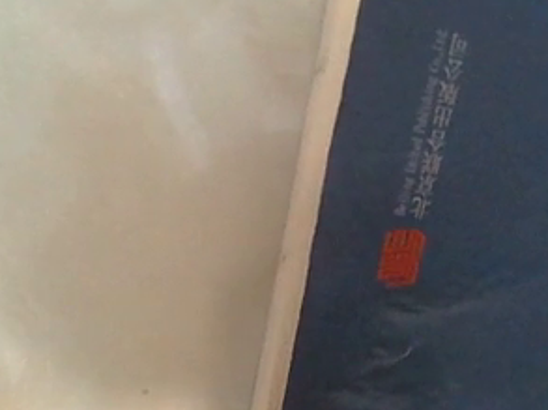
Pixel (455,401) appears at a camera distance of 9.9cm.
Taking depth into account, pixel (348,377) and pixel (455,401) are 1.5cm apart.
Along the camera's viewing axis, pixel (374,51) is 9.3cm out.
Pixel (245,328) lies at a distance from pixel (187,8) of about 4.7cm.
